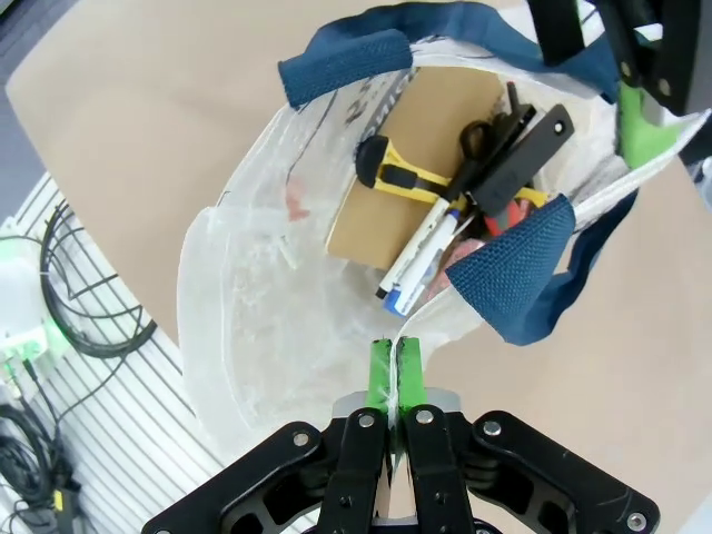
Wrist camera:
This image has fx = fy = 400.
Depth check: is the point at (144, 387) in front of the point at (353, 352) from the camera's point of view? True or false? False
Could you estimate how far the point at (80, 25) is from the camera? 35.4 cm
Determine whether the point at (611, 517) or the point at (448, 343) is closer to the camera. The point at (611, 517)
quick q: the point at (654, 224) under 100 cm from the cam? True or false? True
